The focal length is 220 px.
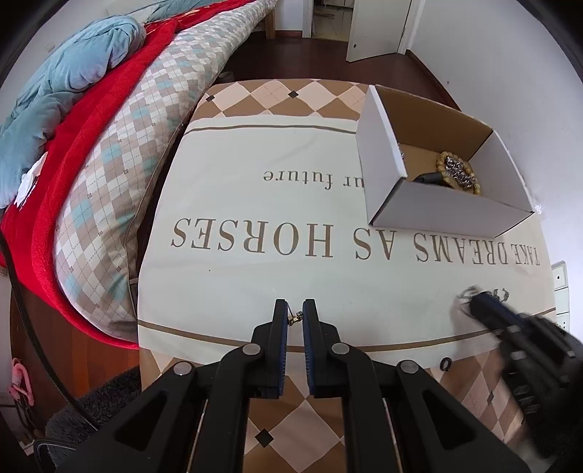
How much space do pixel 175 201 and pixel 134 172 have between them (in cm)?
11.5

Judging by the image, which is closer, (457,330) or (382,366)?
(382,366)

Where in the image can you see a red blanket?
(73, 153)

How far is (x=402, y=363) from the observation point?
6.7cm

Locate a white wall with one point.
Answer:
(528, 108)

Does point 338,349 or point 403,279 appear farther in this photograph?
point 403,279

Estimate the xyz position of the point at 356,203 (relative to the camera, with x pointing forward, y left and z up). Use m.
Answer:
(0.198, -0.059, 0.040)

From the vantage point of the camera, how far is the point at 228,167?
0.211m

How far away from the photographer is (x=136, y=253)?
9.83 inches

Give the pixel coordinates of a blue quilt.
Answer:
[73,73]

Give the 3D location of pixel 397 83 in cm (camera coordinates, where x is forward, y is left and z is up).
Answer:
(102.8, -66.6, 103.9)

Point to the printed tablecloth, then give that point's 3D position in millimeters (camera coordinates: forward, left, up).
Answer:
(254, 203), at (197, 34, 39)

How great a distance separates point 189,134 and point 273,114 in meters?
0.107

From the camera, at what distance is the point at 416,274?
6.89 inches

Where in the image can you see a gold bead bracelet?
[457,173]

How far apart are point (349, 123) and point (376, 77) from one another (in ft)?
4.261

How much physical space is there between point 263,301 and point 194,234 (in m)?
0.086

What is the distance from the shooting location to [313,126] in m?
0.232

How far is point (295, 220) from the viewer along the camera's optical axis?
191 mm

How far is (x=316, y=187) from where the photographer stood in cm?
20.2

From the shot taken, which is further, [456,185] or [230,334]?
[456,185]

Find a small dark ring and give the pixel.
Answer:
[445, 363]

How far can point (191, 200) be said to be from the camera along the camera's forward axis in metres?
0.198
